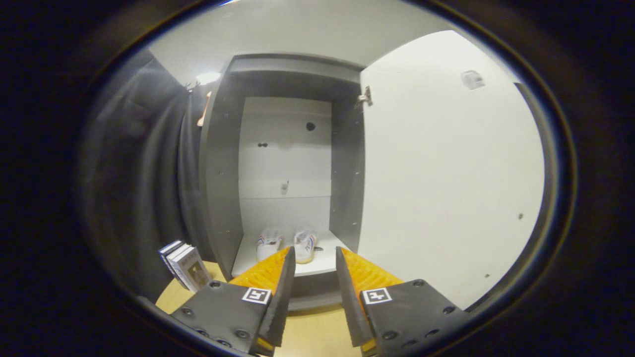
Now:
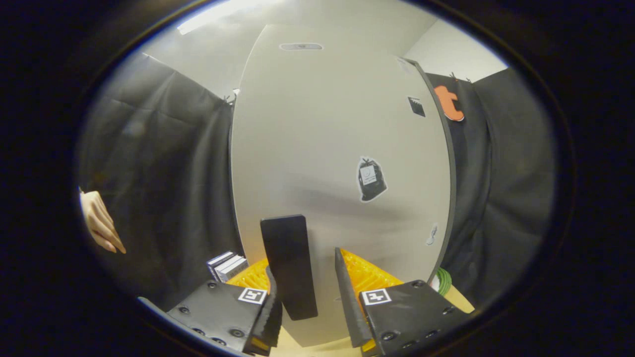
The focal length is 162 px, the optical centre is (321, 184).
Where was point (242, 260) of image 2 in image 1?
[190, 248]
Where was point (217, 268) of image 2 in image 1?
[169, 257]
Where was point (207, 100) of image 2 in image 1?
[170, 87]
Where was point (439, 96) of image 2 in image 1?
hidden
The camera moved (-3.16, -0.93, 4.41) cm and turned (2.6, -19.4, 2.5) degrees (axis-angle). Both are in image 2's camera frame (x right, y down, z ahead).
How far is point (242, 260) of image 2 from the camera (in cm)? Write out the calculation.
Same point in image 1: (190, 248)
Lens distortion: too large to triangulate
Depth by eye ≈ 52.1 cm
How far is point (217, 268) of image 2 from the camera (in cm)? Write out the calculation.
Same point in image 1: (169, 257)
Lens distortion: too large to triangulate
Depth by eye ≈ 41.6 cm
